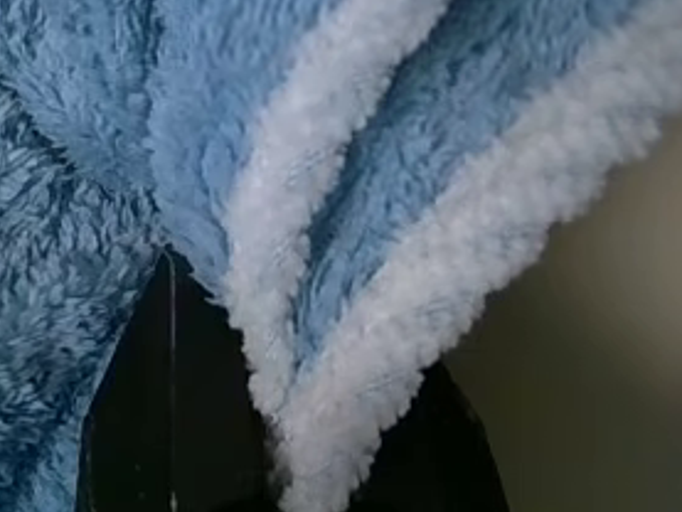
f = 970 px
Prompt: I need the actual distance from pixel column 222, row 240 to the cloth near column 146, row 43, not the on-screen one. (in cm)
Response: 3 cm

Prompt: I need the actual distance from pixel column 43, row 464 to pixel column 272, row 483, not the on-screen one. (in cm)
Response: 5 cm

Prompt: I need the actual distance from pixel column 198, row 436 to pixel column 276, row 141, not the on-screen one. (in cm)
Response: 3 cm

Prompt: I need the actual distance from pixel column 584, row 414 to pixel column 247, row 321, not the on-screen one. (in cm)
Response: 6 cm

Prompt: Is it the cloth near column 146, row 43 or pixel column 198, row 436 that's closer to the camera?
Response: Pixel column 198, row 436

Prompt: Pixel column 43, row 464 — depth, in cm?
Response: 12 cm

